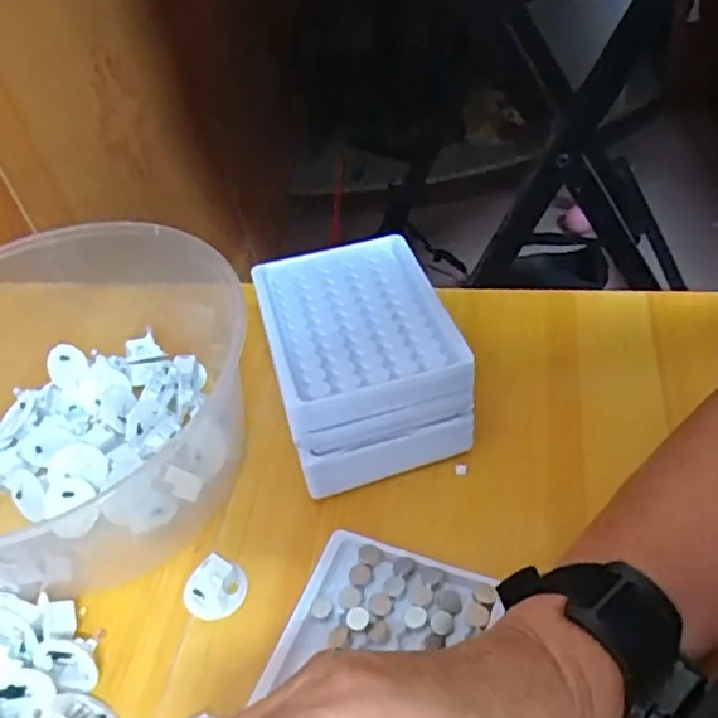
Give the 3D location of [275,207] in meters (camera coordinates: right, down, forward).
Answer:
(-0.156, -0.282, 1.329)

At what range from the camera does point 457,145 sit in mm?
1355

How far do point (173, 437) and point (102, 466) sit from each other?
44 mm

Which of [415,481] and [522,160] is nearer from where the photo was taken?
[415,481]

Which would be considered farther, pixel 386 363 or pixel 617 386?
pixel 617 386

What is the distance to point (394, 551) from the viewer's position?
37.1 cm

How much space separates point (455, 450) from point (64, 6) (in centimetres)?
60.0

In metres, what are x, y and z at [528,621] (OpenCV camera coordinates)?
(0.063, 0.098, 0.266)

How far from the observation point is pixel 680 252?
1.27m

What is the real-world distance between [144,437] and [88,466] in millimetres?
35

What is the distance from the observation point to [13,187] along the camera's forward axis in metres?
0.64

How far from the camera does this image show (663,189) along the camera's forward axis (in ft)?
4.06

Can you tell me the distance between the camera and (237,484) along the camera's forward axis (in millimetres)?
417

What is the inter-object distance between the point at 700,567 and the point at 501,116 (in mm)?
1114

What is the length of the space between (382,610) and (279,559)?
6.8cm

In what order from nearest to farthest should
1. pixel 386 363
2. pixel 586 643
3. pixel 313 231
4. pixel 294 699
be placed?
1. pixel 294 699
2. pixel 586 643
3. pixel 386 363
4. pixel 313 231

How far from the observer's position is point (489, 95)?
47.50 inches

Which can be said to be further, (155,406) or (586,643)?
(155,406)

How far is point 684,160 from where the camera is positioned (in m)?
1.12

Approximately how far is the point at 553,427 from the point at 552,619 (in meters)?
0.18

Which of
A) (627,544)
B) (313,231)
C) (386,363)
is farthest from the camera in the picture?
(313,231)

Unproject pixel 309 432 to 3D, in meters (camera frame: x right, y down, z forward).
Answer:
(-0.025, 0.038, 0.366)

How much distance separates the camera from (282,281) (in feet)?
1.41
